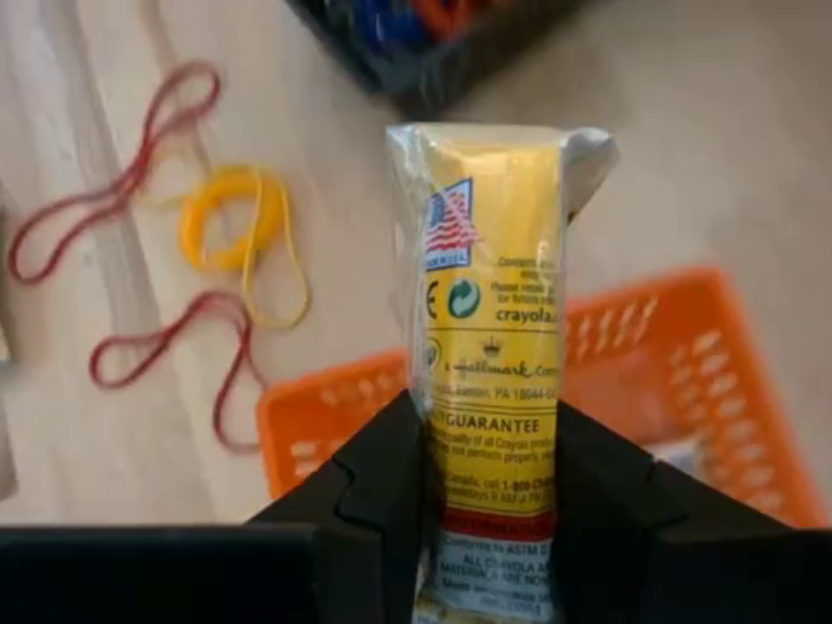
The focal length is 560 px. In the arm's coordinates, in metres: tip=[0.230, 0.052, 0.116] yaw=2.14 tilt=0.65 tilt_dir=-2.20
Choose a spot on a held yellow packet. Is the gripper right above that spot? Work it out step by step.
Held yellow packet: pixel (493, 330)
Going straight down, the gripper lands at: (471, 410)
Gap right in the picture: about 0.009 m
Gap up in the picture: about 0.008 m
Picture right, in the arm's axes = (cos(yaw), sin(yaw)) = (cos(2.14), sin(2.14)) = (-0.539, 0.842)
Picture up, in the arm's axes = (-sin(yaw), cos(yaw)) = (-0.842, -0.539)
Move = gap right * picture right + gap up * picture up = 0.009 * (-0.539, 0.842) + 0.008 * (-0.842, -0.539) = (-0.012, 0.003) m
Goal = tip + move = (0.230, 0.052) + (-0.012, 0.003) = (0.218, 0.055) m
Distance to move = sqrt((-0.012)^2 + 0.003^2) = 0.012 m
Lined up (within 0.02 m)? 0.012 < 0.02, so yes
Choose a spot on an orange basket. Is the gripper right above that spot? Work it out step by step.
Orange basket: pixel (709, 371)
Going straight down, the gripper lands at: (471, 410)
Gap right in the picture: about 0.062 m
Gap up in the picture: about 0.017 m
Picture right, in the arm's axes = (cos(yaw), sin(yaw)) = (cos(2.14), sin(2.14)) = (-0.539, 0.842)
Picture up, in the arm's axes = (-sin(yaw), cos(yaw)) = (-0.842, -0.539)
Move = gap right * picture right + gap up * picture up = 0.062 * (-0.539, 0.842) + 0.017 * (-0.842, -0.539) = (-0.048, 0.043) m
Goal = tip + move = (0.230, 0.052) + (-0.048, 0.043) = (0.182, 0.095) m
Distance to move = sqrt((-0.048)^2 + 0.043^2) = 0.064 m
Lined up (within 0.02 m)? 0.064 >= 0.02, so no
